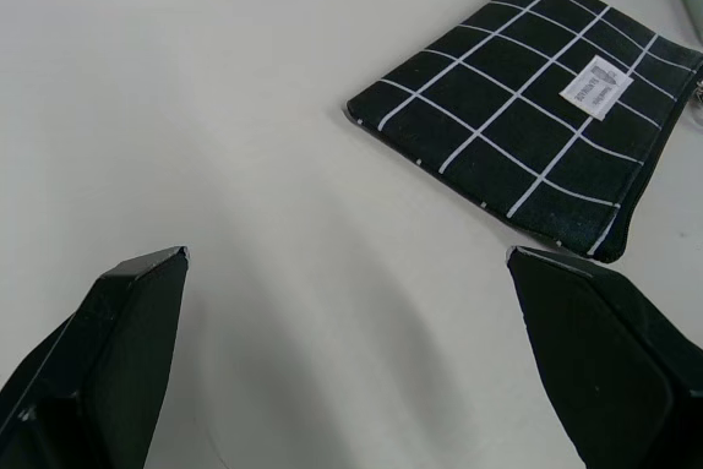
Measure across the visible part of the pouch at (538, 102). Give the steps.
Actual size ≈ 12.8 cm
Edge pixels: (430, 44), (656, 166)
Size in the image = √((656 − 430)² + (166 − 44)²) = 257 px
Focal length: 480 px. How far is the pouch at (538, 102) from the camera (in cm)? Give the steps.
Distance = focal length × actual size / size in the image = 480 × 12.8 / 257 = 23.9 cm
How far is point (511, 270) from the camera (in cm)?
10.3
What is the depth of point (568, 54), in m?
0.27
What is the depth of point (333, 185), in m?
0.20
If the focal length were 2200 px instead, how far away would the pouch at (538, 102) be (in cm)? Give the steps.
Distance = focal length × actual size / size in the image = 2200 × 12.8 / 257 = 109.6 cm
